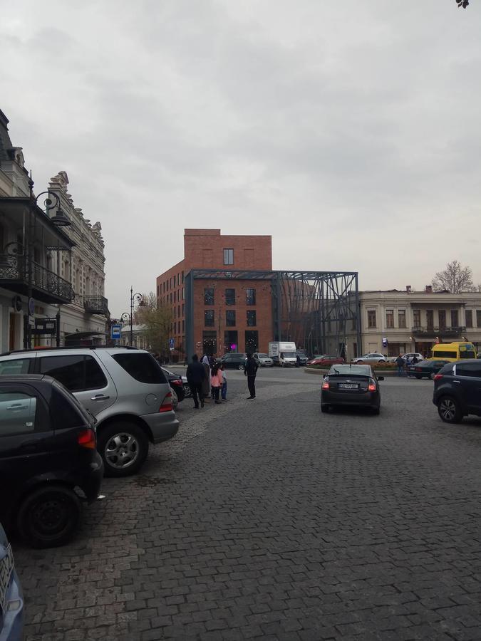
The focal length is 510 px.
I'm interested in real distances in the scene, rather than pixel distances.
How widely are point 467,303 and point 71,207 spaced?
5493 cm

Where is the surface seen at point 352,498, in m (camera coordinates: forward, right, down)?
(5.96, 1.31, 2.08)

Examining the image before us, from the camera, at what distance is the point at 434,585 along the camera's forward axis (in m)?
3.73

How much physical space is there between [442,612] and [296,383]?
24917 mm

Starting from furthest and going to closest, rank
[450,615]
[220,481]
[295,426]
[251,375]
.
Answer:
[251,375], [295,426], [220,481], [450,615]

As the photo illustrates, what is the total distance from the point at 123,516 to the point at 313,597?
258cm

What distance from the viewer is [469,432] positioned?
1102cm

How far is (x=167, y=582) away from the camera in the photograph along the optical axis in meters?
3.85

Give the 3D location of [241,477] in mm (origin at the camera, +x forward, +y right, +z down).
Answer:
(7016, 20, 2162)

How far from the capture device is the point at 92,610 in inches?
135

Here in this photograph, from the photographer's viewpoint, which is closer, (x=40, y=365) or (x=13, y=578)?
(x=13, y=578)

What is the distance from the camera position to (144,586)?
378cm

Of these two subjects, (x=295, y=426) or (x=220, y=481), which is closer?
(x=220, y=481)

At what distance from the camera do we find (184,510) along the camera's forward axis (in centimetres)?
560

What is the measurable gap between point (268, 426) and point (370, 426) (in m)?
2.38

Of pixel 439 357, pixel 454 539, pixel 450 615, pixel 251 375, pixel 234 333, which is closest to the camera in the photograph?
pixel 450 615

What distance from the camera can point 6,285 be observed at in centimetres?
1958

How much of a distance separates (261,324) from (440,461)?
225 feet

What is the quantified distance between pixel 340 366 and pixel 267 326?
61543mm

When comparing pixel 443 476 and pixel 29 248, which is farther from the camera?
pixel 29 248

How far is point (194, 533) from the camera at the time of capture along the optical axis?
487cm

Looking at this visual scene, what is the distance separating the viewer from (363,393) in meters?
13.8

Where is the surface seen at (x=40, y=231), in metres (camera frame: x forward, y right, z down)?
(23.92, -9.40, -4.16)
